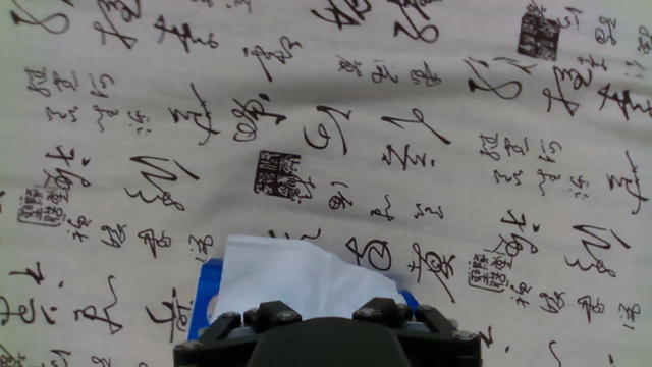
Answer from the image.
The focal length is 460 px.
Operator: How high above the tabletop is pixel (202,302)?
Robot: 5 centimeters
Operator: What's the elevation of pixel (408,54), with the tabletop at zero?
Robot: 0 centimeters
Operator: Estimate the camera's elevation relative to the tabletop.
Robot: 32 centimeters
